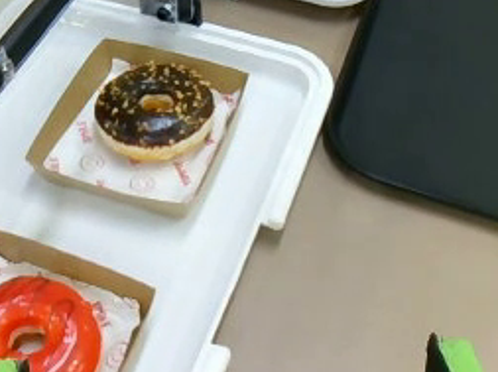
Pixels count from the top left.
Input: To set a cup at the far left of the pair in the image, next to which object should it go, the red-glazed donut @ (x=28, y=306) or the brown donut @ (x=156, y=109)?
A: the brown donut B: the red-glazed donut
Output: B: the red-glazed donut
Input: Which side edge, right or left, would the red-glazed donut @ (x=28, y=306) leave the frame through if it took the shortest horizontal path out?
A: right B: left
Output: B: left
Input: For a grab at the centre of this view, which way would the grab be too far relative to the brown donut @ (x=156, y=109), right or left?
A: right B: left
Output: A: right
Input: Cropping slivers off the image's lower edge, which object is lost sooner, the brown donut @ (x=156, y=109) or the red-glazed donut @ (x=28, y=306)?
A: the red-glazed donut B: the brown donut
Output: A: the red-glazed donut
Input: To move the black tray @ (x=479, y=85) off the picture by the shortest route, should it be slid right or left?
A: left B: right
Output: B: right
